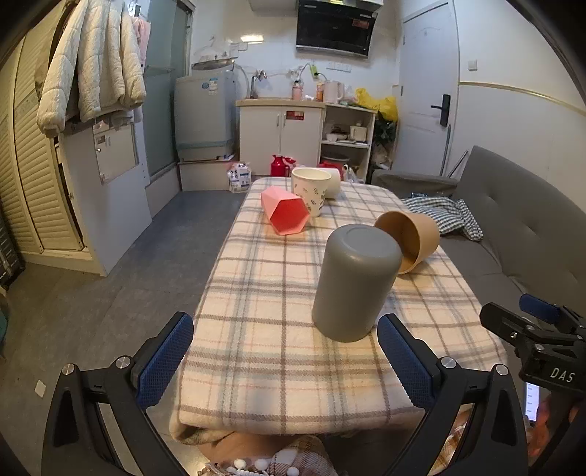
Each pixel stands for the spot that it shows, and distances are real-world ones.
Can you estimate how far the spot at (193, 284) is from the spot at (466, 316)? It's about 99.4cm.
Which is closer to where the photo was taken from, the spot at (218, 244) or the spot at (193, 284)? The spot at (193, 284) sits closer.
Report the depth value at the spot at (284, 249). Around 33.5cm.
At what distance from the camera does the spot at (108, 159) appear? 85.8cm.
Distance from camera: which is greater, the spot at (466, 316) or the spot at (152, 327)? The spot at (152, 327), it's more distant.
